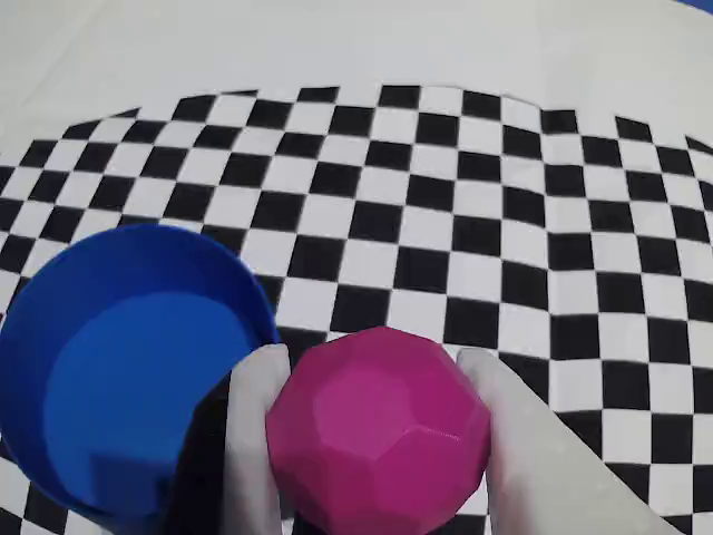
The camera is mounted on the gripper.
(1) i need the depth for the spot at pixel [352, 136]
No need to be exact. Use a full sentence.
Solution: The distance between the lens and the spot at pixel [352, 136] is 273mm.
(2) Depth reading at the spot at pixel [402, 246]? No need to be exact. Use a full sentence.
Solution: The distance between the lens and the spot at pixel [402, 246] is 238mm.
(3) Which is farther out, the spot at pixel [145, 99] or the spot at pixel [577, 259]? Use a full sentence.
Solution: Seen from the camera, of the spot at pixel [145, 99] and the spot at pixel [577, 259] the further one is the spot at pixel [145, 99].
(4) In the actual world, the spot at pixel [469, 447] is how far from the spot at pixel [145, 99]? No need to be exact. Use a full sentence.
Solution: The distance from the spot at pixel [469, 447] to the spot at pixel [145, 99] is 269mm.
(5) Find the distance between the spot at pixel [469, 447] and the camera. No need to be exact. Use a full sentence.
Solution: The depth of the spot at pixel [469, 447] is 87mm.
(6) How far from the camera would you say the spot at pixel [1, 223] is? No need to be exact. Use a full sentence.
Solution: The depth of the spot at pixel [1, 223] is 234mm.
